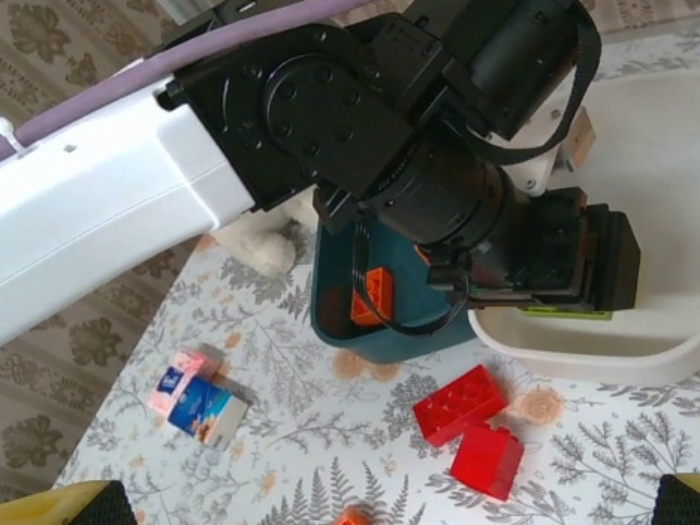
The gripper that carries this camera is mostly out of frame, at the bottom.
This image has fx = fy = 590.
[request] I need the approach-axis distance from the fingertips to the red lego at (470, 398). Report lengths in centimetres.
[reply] 28.3 centimetres along the approach axis.
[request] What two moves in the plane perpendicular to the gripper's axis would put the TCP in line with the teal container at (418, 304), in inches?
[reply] Shift 1.2 inches to the right and 6.7 inches down.
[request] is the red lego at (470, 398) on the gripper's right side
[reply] yes
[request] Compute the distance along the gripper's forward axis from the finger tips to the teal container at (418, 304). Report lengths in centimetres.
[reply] About 40.2 centimetres along the axis.
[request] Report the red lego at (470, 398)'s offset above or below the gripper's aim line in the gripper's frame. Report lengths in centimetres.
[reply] The up/down move of the end effector in its own frame that lines it up with the red lego at (470, 398) is 18.7 centimetres down.
